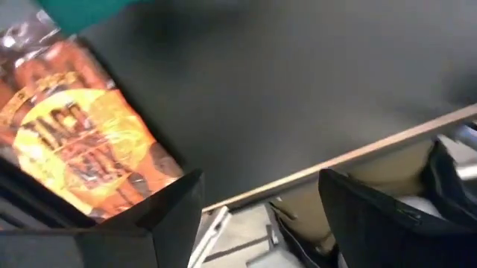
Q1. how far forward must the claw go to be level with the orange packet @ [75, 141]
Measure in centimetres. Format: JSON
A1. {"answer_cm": 4.3}

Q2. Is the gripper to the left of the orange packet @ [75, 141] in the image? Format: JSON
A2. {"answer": false}

